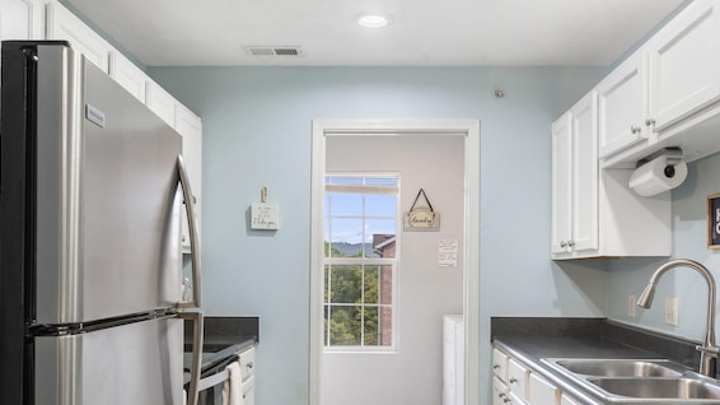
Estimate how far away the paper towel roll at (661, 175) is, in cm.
213.7
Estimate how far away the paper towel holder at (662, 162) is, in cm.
208.4
